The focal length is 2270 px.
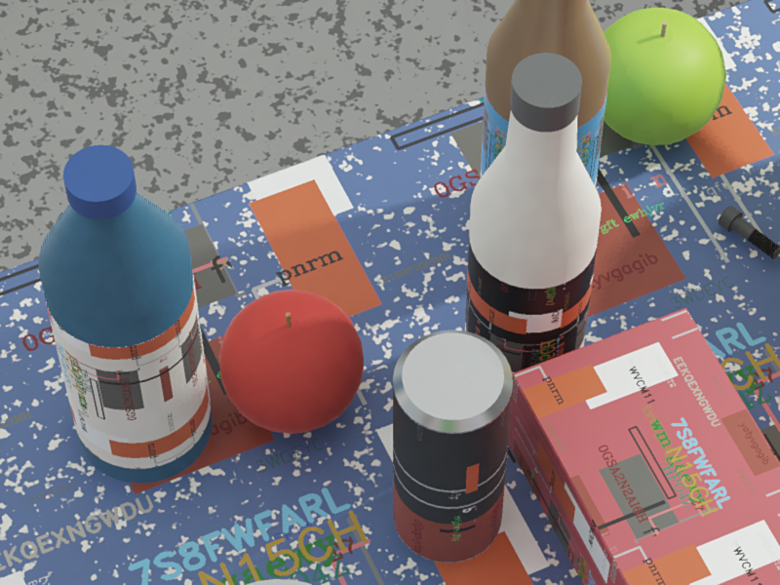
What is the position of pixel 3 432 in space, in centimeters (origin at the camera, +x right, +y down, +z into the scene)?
(-19.4, 7.0, 114.0)

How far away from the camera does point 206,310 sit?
3.872 ft

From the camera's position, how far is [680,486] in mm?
1049

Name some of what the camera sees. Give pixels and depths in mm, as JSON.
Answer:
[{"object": "bottle", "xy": [534, 223], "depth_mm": 1018}, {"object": "bolt", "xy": [748, 231], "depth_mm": 1195}]

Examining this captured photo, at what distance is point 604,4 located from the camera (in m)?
2.123

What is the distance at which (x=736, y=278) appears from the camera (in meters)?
1.190

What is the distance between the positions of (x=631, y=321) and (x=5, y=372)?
32.3cm

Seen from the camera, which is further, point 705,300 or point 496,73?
point 705,300

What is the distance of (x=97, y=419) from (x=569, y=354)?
0.227 meters

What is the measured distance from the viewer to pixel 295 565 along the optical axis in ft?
3.606

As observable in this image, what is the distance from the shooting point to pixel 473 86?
6.790 feet

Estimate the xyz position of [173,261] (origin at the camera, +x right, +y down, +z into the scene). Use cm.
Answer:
(-9.6, -1.4, 100.6)

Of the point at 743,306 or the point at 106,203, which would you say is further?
the point at 743,306

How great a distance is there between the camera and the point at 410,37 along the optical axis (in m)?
2.101

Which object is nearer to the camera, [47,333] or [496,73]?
[496,73]

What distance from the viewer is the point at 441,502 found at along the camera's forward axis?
3.426 feet

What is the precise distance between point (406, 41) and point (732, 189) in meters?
0.910

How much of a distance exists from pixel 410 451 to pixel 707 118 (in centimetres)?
29.7
